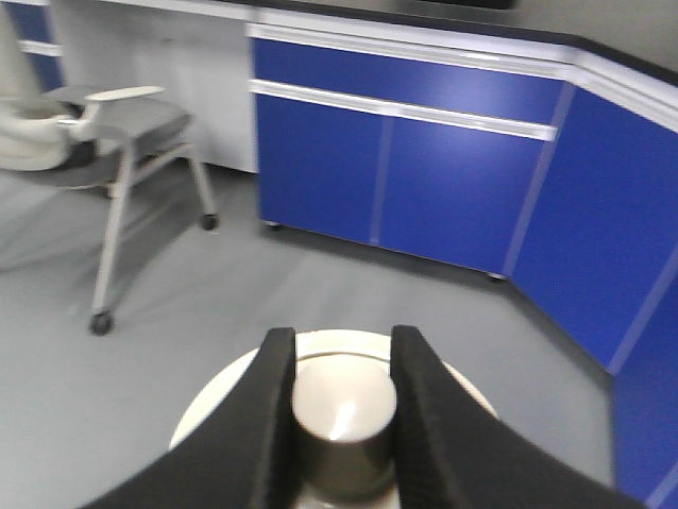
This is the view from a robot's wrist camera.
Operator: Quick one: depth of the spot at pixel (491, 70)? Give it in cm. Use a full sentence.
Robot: The z-distance from the camera to the spot at pixel (491, 70) is 118.3 cm.
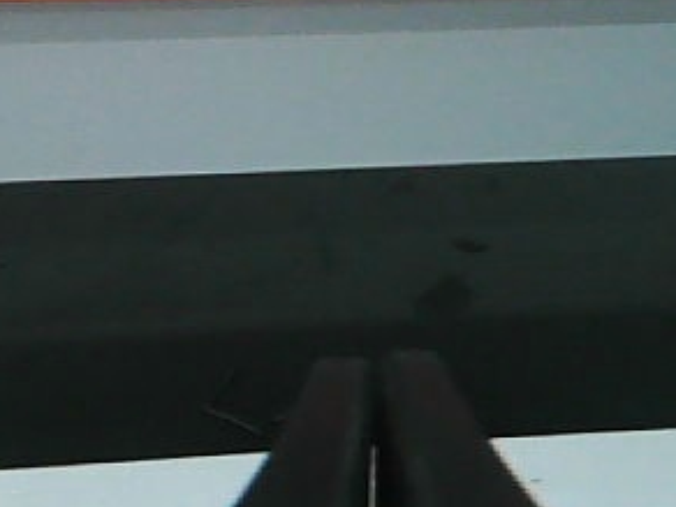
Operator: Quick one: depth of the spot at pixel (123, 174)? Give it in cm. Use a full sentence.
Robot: The z-distance from the camera to the spot at pixel (123, 174) is 23.2 cm.
